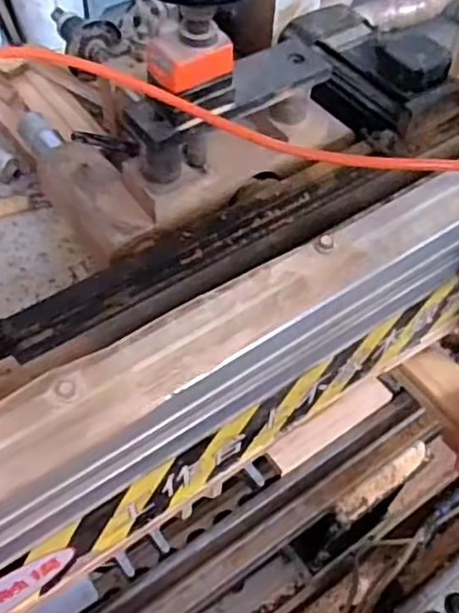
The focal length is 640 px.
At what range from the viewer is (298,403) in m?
0.448

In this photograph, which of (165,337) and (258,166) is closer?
(165,337)

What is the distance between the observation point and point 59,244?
81.8 cm

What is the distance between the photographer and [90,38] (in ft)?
2.868

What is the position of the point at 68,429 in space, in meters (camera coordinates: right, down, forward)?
(-0.075, 0.057, 0.293)

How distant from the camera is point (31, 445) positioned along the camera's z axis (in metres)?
0.286

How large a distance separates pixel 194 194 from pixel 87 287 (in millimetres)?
150

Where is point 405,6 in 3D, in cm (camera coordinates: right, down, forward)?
(64.1, -109.1, 238.1)

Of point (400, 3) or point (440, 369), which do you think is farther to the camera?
point (400, 3)

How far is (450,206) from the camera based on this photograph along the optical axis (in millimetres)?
402

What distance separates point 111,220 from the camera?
658mm

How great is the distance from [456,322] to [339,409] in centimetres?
12.3

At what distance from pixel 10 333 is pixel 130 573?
22.6 cm

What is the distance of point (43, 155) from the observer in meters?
0.739

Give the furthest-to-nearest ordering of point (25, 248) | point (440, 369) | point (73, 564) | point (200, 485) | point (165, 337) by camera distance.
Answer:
point (25, 248), point (440, 369), point (200, 485), point (73, 564), point (165, 337)

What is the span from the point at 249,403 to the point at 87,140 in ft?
1.257

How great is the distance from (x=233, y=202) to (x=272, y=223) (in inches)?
2.21

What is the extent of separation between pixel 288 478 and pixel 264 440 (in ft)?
0.361

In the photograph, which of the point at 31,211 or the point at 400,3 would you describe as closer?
the point at 31,211

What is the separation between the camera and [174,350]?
1.060 feet

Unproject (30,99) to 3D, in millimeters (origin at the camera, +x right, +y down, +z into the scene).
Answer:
(-293, -304, 938)

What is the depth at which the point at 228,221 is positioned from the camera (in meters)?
0.650

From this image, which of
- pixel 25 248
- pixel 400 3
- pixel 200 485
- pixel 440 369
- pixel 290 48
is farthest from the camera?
pixel 400 3
